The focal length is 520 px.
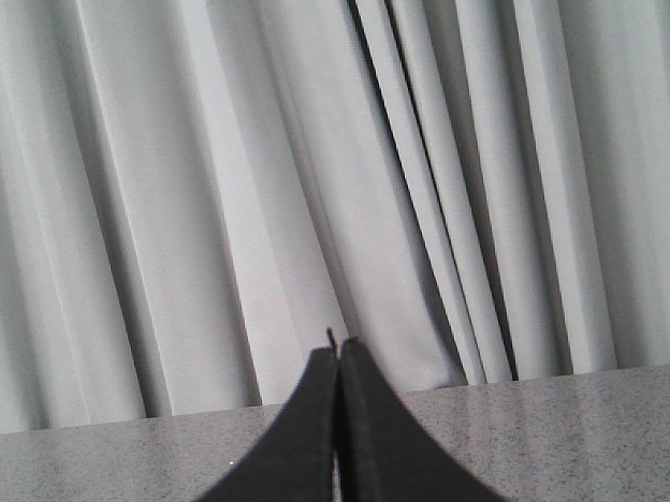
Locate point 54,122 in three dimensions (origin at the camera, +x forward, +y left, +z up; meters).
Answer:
(0.648, 0.342, 0.156)

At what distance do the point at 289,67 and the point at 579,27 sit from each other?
0.32m

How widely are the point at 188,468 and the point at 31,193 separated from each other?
391mm

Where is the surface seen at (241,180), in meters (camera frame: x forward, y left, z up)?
(0.607, 0.108, 0.081)

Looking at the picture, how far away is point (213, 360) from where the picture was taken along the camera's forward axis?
0.65m

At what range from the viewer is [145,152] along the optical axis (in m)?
0.63

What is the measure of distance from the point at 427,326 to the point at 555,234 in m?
0.17

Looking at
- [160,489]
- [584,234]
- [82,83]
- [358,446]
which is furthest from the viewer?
[82,83]

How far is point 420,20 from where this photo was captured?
21.82 inches

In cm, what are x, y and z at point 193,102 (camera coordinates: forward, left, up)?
(63.4, 17.0, 17.9)

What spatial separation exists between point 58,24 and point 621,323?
75.6 cm

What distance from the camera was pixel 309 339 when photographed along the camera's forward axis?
23.81 inches

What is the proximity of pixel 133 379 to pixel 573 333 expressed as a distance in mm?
530

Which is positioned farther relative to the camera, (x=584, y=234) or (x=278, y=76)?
(x=278, y=76)

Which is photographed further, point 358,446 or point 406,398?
point 406,398

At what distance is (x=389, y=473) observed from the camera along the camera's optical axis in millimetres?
68

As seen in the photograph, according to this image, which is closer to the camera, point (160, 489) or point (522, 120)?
point (160, 489)

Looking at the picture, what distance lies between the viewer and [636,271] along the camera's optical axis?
56.6 cm

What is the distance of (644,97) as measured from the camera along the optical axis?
1.751ft

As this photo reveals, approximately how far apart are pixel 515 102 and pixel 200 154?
373 mm

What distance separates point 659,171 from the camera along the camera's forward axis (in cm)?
54.0

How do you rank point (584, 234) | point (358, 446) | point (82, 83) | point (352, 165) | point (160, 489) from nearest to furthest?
point (358, 446) < point (160, 489) < point (584, 234) < point (352, 165) < point (82, 83)

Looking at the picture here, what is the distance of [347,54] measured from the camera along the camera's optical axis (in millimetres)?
578
